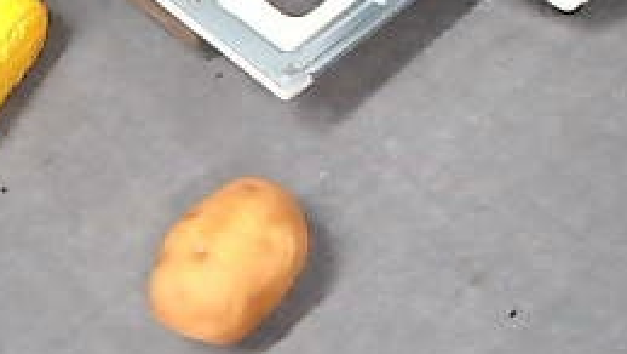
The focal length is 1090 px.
I need the length of the brown potato.
A) 4.9 inches
B) 3.4 inches
C) 9.8 inches
D) 6.9 inches
Answer: B) 3.4 inches
Give me the width of the brown potato, please.
A) 1.1 inches
B) 5.0 inches
C) 2.4 inches
Answer: C) 2.4 inches
Find the distance between the brown potato and the camera.
A) 35.6 inches
B) 19.8 inches
C) 64.1 inches
Answer: B) 19.8 inches
